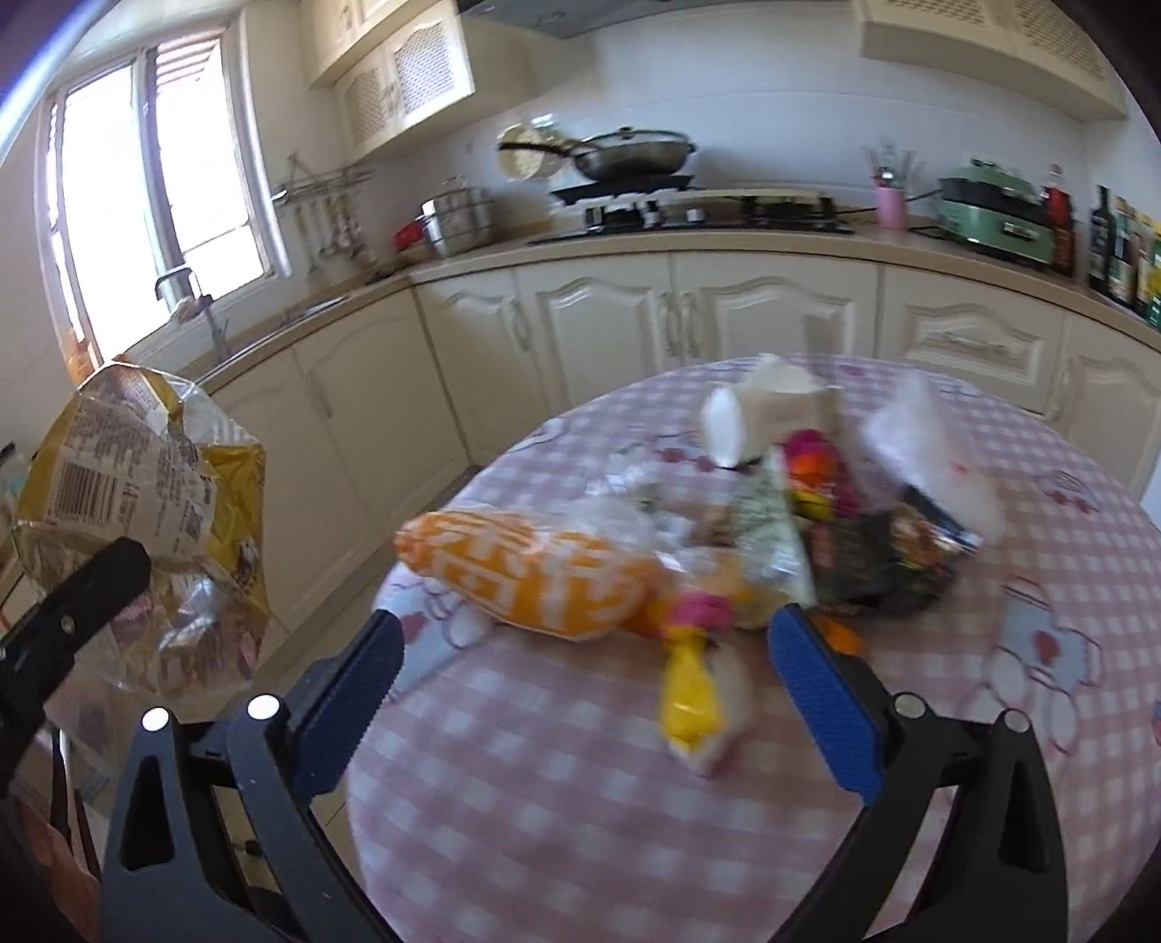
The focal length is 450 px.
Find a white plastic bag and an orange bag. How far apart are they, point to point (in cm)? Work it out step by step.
White plastic bag: at (921, 443), depth ≈ 18.4 cm
Orange bag: at (570, 584), depth ≈ 17.5 cm
Gap across the image ≈ 19.1 cm
Depth gap = 18.4 − 17.5 = 0.9 cm
Total distance = √(gap across the image² + depth gap²) = √(19.1² + 0.9²) = 19.1 cm
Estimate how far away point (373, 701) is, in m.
0.089
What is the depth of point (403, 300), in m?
1.164
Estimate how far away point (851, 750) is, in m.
0.065
